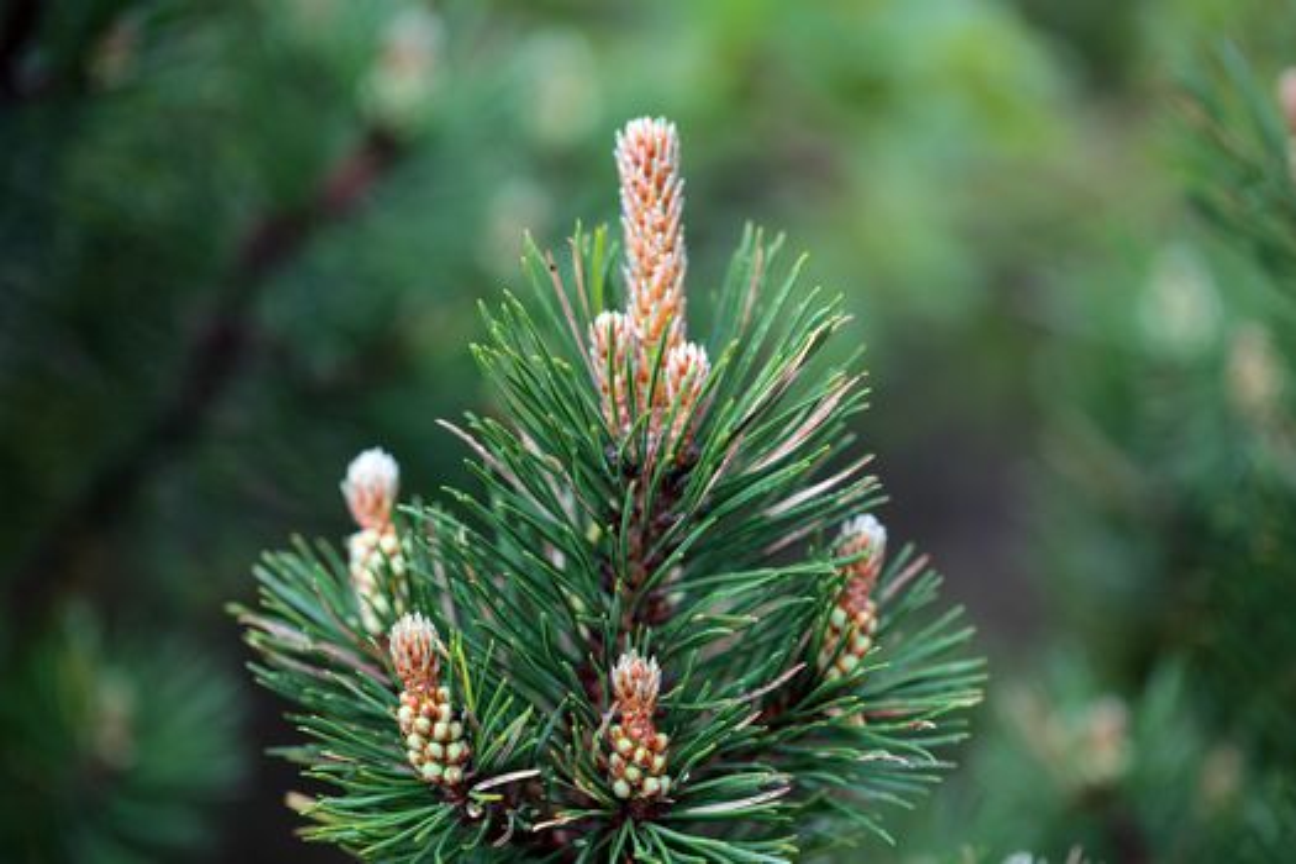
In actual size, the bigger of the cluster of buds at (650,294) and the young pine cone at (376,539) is the cluster of buds.
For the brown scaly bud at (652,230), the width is 1.1 centimeters.
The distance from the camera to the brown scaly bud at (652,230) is 38.2 centimeters.
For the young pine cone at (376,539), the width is 1.0 centimeters.
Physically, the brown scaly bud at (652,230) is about 4.7 centimeters in length.
